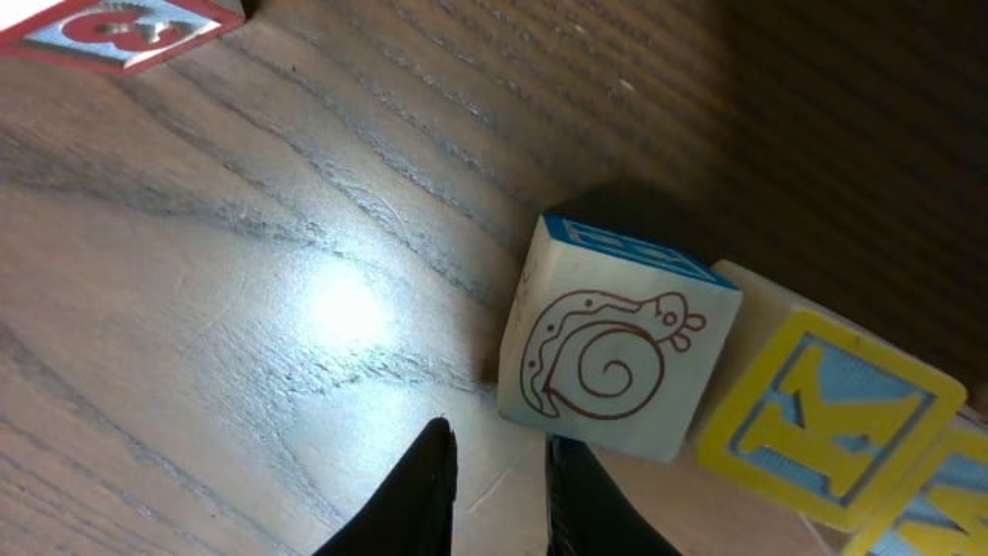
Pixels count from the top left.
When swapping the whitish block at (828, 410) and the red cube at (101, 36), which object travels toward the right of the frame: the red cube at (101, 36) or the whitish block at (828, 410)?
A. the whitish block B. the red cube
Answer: B
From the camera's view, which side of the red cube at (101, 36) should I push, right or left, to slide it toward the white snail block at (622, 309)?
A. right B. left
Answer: B
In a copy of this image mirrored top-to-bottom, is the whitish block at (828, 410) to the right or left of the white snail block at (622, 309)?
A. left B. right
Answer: B
